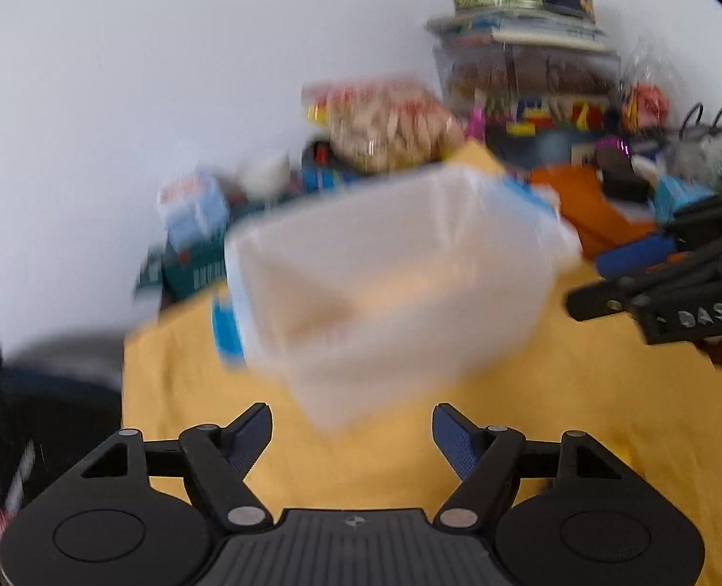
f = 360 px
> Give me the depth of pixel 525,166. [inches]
Around 23.5 inches.
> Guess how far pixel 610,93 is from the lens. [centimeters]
Around 47.8 centimeters.
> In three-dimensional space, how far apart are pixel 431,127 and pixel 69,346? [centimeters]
Around 91.9 centimeters.
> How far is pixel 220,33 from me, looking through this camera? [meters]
Around 0.483 meters.
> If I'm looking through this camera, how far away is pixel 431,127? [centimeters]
Around 53.6 centimeters.
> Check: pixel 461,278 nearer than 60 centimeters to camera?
Yes.
